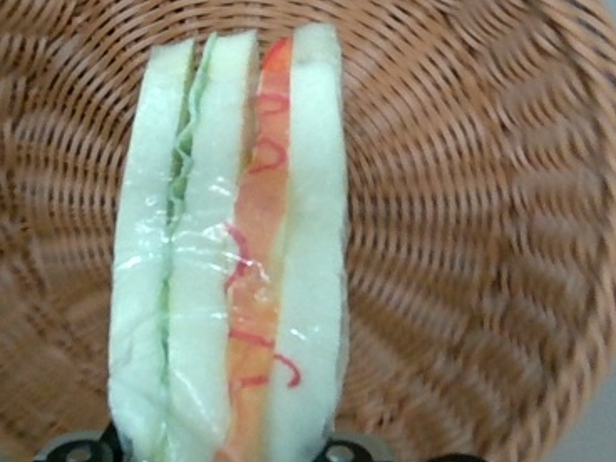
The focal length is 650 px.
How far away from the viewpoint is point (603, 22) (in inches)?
8.39

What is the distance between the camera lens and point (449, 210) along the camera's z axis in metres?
0.275

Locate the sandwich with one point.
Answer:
(225, 285)

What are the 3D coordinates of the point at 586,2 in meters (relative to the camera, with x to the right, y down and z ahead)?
(0.091, -0.075, 0.211)

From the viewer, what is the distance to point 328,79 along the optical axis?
6.01 inches

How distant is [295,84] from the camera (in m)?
0.151

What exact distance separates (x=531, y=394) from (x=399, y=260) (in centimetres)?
7.4

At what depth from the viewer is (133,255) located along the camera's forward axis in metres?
0.130

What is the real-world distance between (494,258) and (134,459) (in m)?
0.200

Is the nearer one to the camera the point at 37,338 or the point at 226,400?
the point at 226,400

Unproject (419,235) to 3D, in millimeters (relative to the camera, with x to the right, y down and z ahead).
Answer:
(47, 1, 281)

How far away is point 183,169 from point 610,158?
0.515 feet

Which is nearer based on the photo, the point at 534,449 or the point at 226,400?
the point at 226,400

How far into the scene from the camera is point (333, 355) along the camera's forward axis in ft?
0.409

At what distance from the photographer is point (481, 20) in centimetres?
24.3

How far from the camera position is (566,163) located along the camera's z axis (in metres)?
0.246

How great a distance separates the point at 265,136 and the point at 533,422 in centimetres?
17.5
